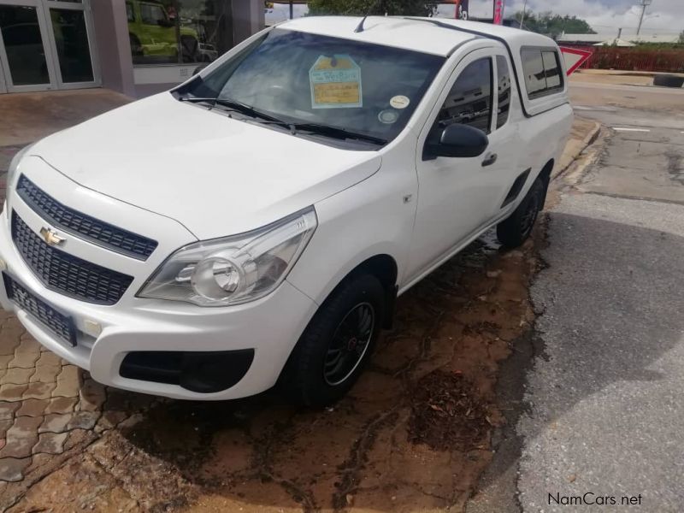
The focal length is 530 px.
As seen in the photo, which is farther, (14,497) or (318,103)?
(318,103)

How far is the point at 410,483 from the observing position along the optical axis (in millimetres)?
2381

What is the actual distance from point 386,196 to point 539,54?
282cm

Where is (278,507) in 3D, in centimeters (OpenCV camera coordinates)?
(-27, 105, 222)

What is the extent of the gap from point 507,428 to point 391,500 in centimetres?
80

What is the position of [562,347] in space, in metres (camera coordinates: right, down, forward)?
(1.45, 0.60, 3.48)

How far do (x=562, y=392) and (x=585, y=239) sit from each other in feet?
9.18

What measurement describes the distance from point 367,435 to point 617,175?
283 inches

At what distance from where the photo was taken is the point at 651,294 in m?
4.29

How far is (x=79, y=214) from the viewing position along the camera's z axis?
2152 mm

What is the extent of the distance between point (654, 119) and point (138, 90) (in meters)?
13.4

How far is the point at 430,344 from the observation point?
11.2 ft

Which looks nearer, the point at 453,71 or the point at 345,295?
the point at 345,295

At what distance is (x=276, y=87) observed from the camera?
3.22m

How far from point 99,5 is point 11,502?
9.69 metres

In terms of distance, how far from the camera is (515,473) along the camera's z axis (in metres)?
2.46

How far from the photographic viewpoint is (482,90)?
11.4ft

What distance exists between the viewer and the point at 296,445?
2.54 metres

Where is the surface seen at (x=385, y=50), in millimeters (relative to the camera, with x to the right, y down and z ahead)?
(262, -1247, 3209)

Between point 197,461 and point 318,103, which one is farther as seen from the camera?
point 318,103

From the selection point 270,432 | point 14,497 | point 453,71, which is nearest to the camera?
point 14,497

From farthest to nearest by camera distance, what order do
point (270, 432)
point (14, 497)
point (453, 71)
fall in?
point (453, 71) > point (270, 432) > point (14, 497)

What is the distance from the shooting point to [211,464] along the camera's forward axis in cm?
240
